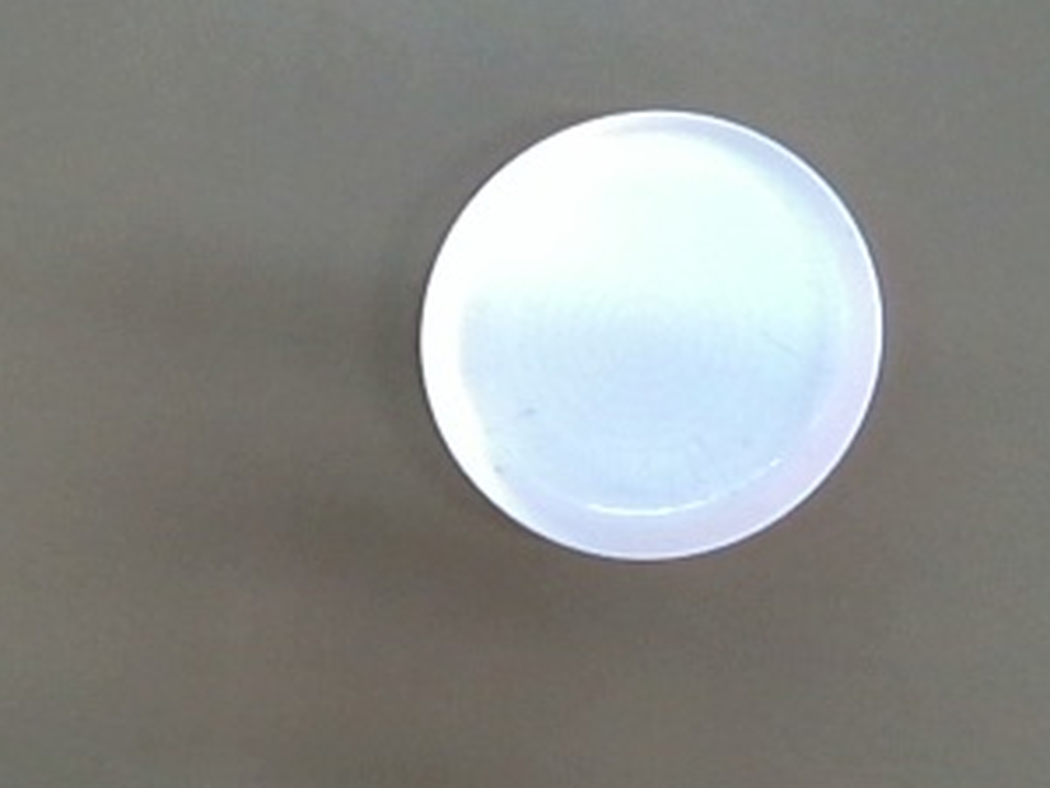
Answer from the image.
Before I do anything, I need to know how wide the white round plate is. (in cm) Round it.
19 cm
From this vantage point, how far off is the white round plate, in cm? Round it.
57 cm
